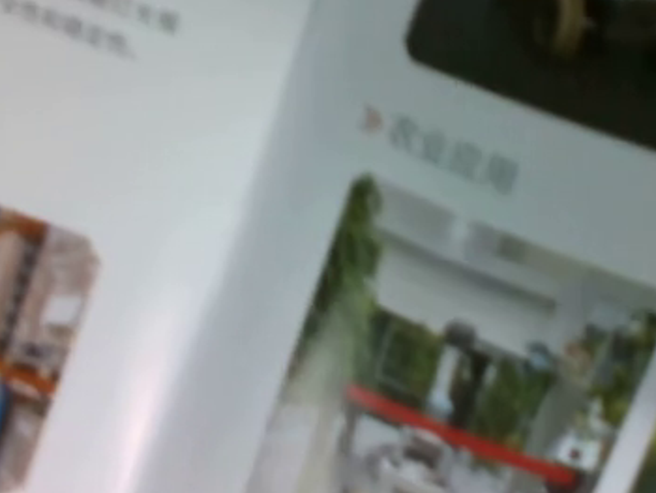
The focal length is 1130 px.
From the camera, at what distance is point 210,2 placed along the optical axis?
12.6 cm

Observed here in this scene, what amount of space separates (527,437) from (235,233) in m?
0.04

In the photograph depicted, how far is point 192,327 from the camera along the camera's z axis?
0.437 ft

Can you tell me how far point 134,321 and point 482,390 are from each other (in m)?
0.04

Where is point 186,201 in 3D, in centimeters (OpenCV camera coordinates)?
(-1.6, -0.5, 13.1)

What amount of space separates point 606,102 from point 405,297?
1.17 inches

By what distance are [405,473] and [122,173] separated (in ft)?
0.15

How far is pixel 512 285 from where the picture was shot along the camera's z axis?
11.8cm

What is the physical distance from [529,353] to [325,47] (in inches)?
1.55

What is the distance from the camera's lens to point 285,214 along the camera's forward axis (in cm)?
12.7

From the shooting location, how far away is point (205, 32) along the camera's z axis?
0.417 ft

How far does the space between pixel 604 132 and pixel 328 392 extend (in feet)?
0.14

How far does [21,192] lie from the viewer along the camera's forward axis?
137 millimetres

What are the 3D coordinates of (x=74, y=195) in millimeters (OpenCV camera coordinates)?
(-29, -6, 135)

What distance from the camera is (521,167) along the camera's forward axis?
11.7 cm

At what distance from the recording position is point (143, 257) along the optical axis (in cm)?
13.3

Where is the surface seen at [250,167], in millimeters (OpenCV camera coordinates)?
(-9, -9, 128)

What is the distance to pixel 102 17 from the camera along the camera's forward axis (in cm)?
13.1
